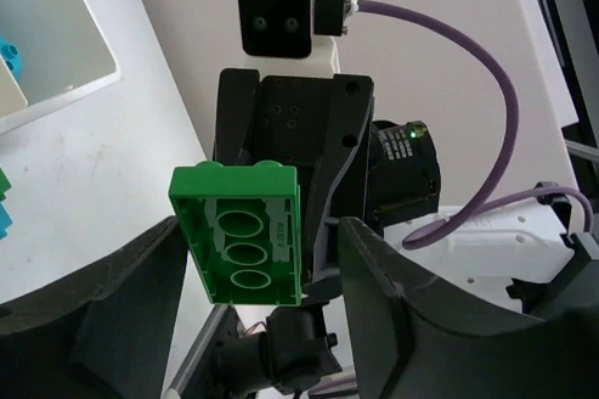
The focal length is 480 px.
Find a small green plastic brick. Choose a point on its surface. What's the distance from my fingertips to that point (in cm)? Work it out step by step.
Where the fingertips would meet: at (268, 225), depth ≈ 14.9 cm
Small green plastic brick: at (237, 212), depth ≈ 13.5 cm
Forward = object depth − fingertip depth = 13.5 − 14.9 = -1.4 cm
Right of the fingertips ≈ -0.8 cm
Down from the fingertips ≈ -0.5 cm
Total distance = √(forward² + right² + down²) = √((-1.4)² + (-0.8)² + (-0.5)²) = 1.7 cm
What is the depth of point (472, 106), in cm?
74.4
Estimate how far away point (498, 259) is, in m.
0.401
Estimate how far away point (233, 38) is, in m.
0.768
